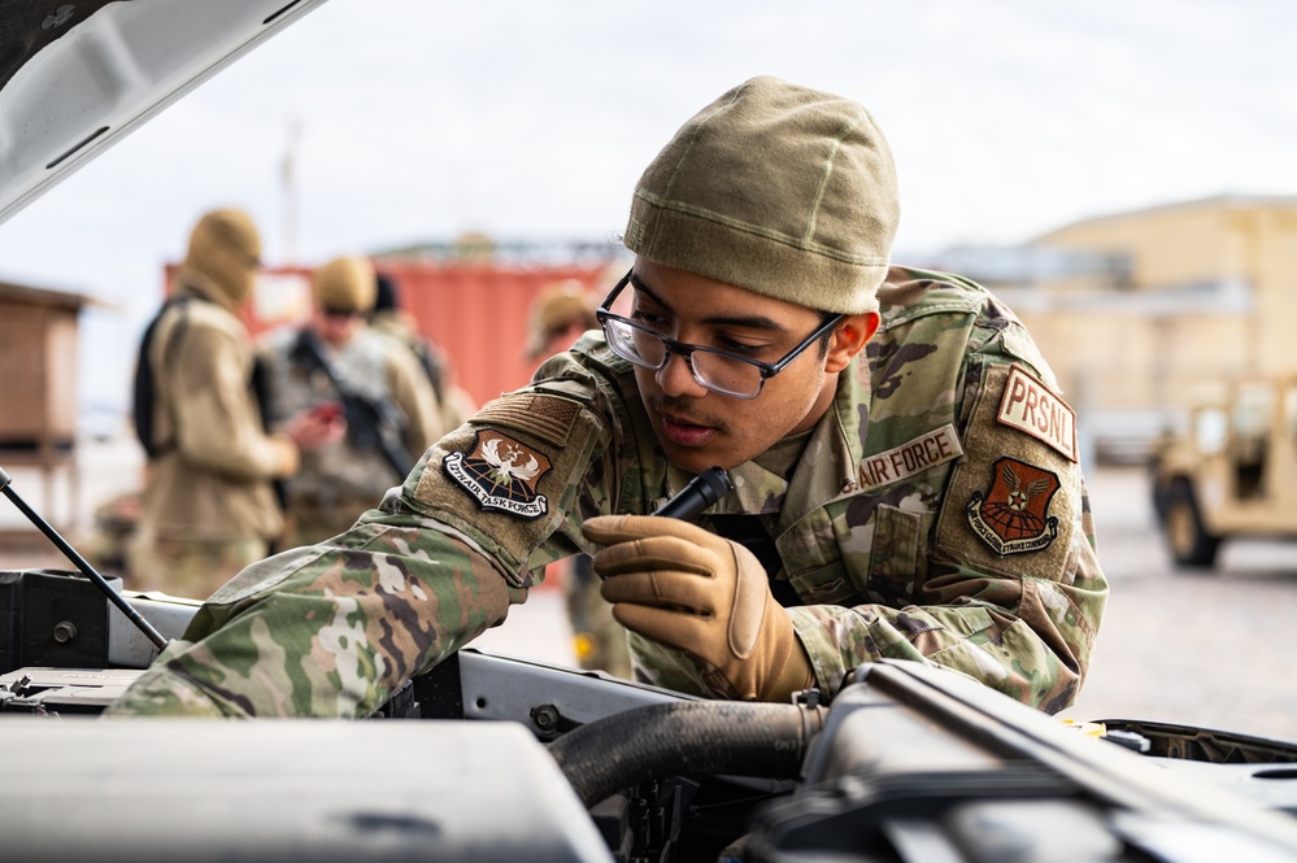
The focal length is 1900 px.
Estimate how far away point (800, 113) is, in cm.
151.1
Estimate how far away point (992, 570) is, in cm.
154.3
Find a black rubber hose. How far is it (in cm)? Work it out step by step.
Position in the image: (684, 745)
Endpoints: (555, 758), (822, 724)
Span in pixels = √((822 - 555)² + (758 - 724)²) = 269 px
True span ≈ 17.1 cm
Distance from the camera = focal length · true span / span in pixels = 1900 · 17.1 / 269 = 120.8 cm
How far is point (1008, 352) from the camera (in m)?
1.627
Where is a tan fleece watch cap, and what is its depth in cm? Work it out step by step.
Position in the image: (775, 196)
Endpoints: (640, 181), (897, 212)
Span in pixels = √((897 - 640)² + (212 - 181)²) = 259 px
True span ≈ 20.2 cm
Distance from the camera = focal length · true span / span in pixels = 1900 · 20.2 / 259 = 148.2 cm
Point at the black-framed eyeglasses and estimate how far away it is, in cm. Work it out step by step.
Position in the image: (696, 356)
Endpoints: (605, 332), (787, 366)
Span in pixels = √((787 - 605)² + (366 - 332)²) = 185 px
True span ≈ 14.5 cm
Distance from the camera = focal length · true span / span in pixels = 1900 · 14.5 / 185 = 148.9 cm
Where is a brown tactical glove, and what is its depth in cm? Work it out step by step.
Position in the image: (699, 604)
Endpoints: (592, 518), (805, 687)
Span in pixels = √((805 - 592)² + (687 - 518)²) = 272 px
True span ≈ 19.4 cm
Distance from the camera = focal length · true span / span in pixels = 1900 · 19.4 / 272 = 135.5 cm
